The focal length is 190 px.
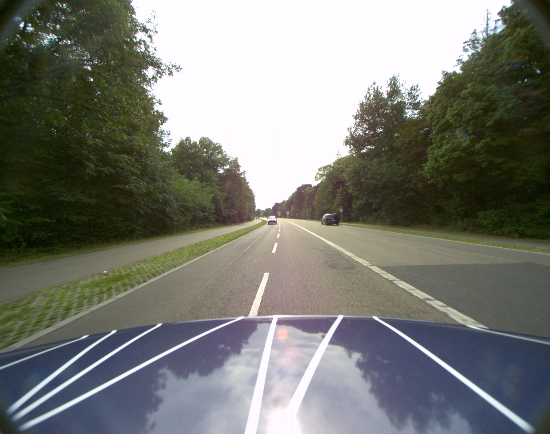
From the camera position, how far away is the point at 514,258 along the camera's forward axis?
6.48 m

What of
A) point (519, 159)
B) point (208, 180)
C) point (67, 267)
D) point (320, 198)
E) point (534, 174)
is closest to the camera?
point (67, 267)

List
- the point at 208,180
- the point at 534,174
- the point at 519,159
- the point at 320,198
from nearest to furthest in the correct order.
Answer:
the point at 534,174 → the point at 519,159 → the point at 208,180 → the point at 320,198

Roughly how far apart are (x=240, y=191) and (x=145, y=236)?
32751mm

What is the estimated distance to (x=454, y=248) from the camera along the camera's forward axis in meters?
8.34

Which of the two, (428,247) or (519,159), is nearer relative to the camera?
(428,247)

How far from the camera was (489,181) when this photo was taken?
13.9 m

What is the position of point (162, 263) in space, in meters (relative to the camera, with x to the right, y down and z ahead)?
(-4.20, 1.65, 7.13)

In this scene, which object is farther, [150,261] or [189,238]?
[189,238]

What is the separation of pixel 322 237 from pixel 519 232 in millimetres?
11534

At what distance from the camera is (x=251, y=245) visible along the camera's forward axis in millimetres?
11705

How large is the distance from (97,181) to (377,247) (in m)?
18.8

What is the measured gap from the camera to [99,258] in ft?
27.6

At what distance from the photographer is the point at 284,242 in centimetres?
1218

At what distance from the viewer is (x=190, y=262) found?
24.8ft

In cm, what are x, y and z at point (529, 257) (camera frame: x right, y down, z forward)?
(858, 128, 653)

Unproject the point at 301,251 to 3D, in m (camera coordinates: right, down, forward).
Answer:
(1.20, 1.49, 8.99)

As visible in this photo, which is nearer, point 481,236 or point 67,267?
point 67,267

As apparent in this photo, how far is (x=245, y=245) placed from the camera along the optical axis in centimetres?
1150

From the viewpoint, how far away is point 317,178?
208ft

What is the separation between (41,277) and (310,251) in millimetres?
9198

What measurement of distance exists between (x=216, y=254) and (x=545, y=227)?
771 inches

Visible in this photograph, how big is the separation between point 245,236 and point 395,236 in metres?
11.5
